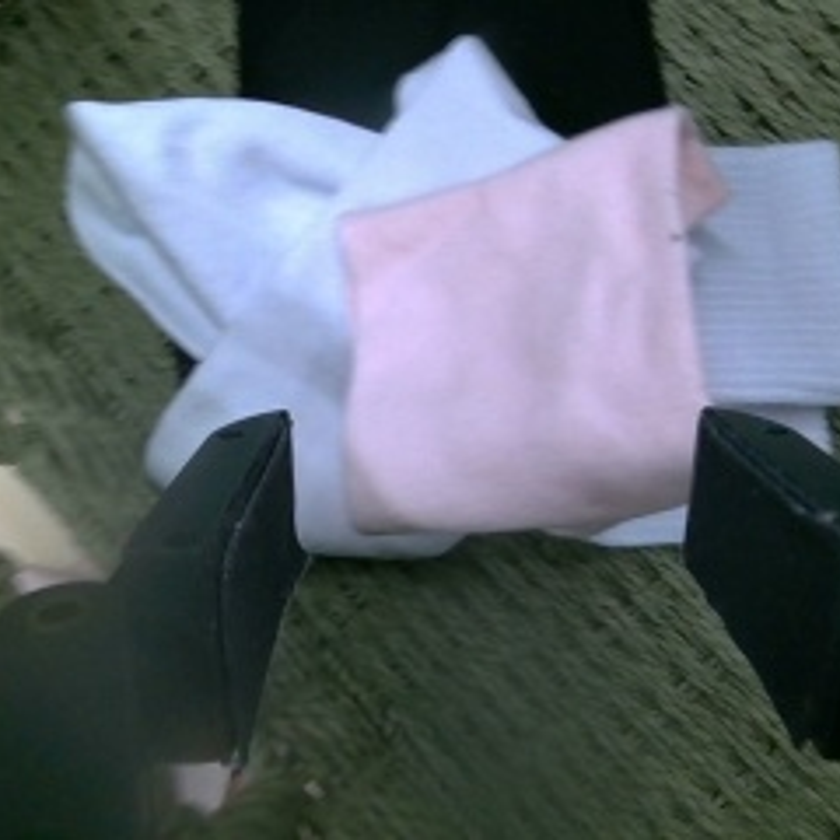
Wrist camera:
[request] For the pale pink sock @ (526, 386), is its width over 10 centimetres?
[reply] no
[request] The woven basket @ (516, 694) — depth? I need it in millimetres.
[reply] around 206 millimetres
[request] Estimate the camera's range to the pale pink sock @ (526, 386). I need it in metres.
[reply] around 0.155 metres
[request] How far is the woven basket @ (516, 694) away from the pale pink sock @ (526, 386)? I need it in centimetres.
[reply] around 9.6 centimetres
